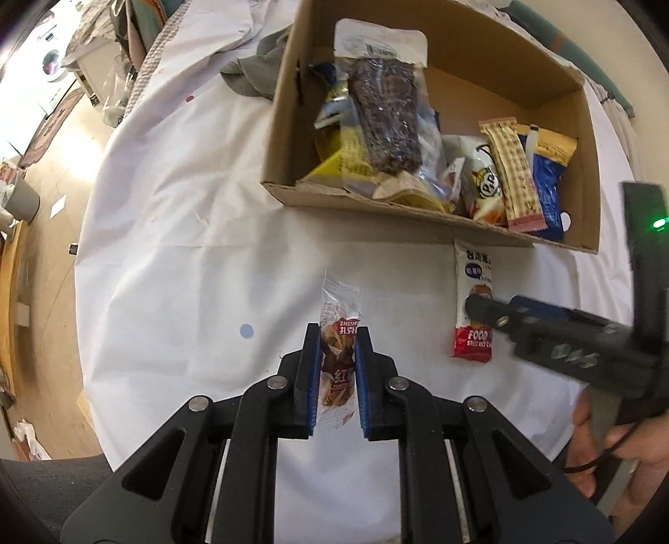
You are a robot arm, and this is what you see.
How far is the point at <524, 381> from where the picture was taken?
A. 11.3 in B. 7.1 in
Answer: B
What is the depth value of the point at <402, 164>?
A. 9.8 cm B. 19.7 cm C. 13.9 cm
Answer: C
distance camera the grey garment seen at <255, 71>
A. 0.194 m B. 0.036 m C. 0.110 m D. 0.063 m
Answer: A
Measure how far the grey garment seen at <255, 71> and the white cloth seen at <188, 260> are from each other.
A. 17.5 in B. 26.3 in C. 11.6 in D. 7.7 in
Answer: D
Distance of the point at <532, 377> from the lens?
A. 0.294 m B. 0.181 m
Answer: B
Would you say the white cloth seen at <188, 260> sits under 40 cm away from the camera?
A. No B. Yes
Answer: B
